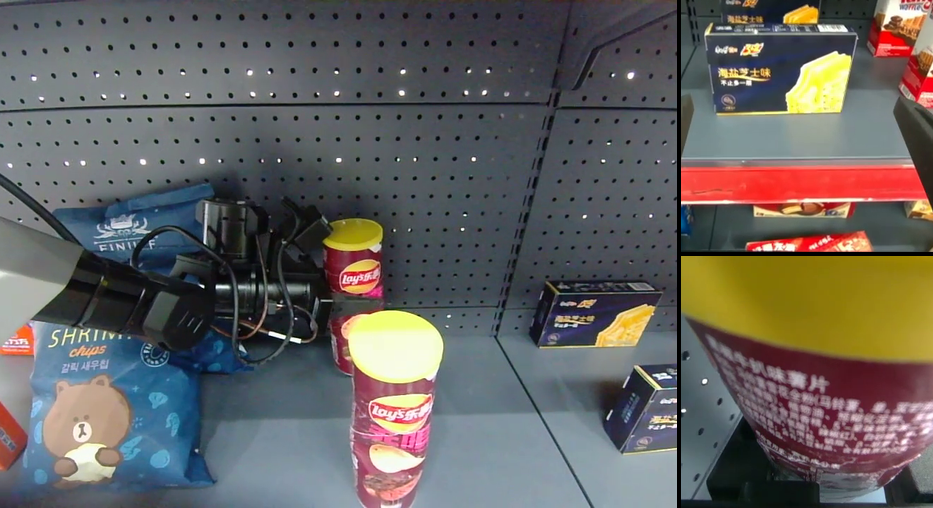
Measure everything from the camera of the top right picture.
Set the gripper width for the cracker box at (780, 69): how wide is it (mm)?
Approx. 105 millimetres.

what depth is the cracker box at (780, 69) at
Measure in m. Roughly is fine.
Approx. 0.29 metres.

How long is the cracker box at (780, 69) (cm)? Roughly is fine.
Approx. 16 centimetres.

